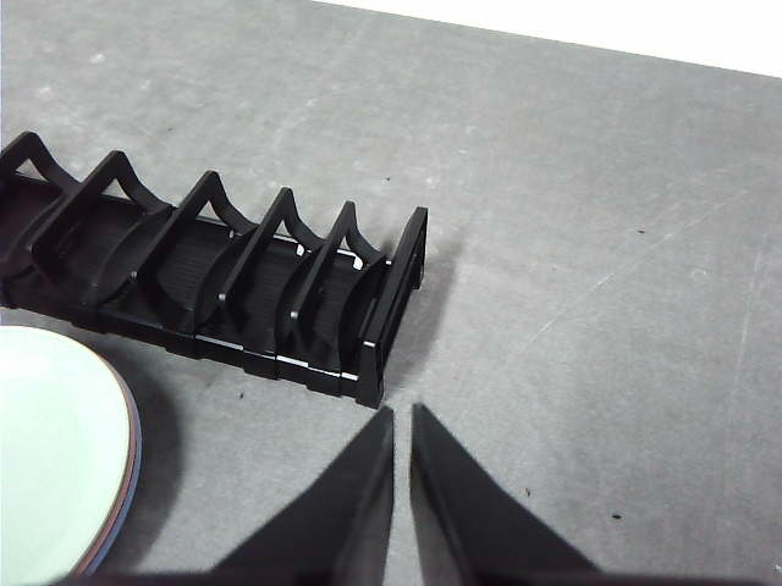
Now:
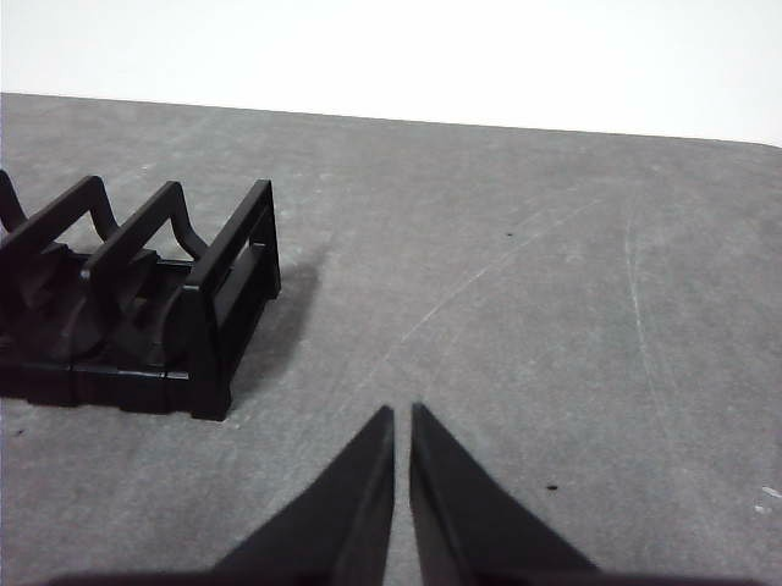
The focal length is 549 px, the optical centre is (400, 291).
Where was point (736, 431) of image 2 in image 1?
out of view
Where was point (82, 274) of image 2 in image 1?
[292, 313]
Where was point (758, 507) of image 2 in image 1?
[777, 566]
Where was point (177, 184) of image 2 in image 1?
[351, 203]
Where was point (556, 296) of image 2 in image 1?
[669, 319]
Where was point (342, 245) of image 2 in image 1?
[479, 230]
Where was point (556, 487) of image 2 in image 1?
[620, 517]
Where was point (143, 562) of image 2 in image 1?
hidden
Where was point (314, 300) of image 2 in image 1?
[450, 295]
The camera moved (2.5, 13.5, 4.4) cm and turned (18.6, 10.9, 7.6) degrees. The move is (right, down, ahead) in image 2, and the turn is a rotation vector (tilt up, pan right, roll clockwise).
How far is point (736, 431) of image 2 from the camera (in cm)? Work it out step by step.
Same point in image 1: out of view, so can't triangulate
Estimated depth ≈ 28.4 cm
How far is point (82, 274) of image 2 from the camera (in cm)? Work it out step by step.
Same point in image 1: (292, 313)
Lens distortion: small
With the camera's turn undone = (292, 313) rotated by (-18.6, -10.9, -7.6) degrees = (182, 532)
Shift in y = 532 - 274 = 258 px
Pixels from centre = 532 - 291 = 241 px
Depth = (focal length · move down - pixels from centre · move ahead) / shift = (549 · 13.5 - 241 · 4.4) / 258 = (7411.5 - 1060.4) / 258 = 6351.1 / 258 = 24.6 cm
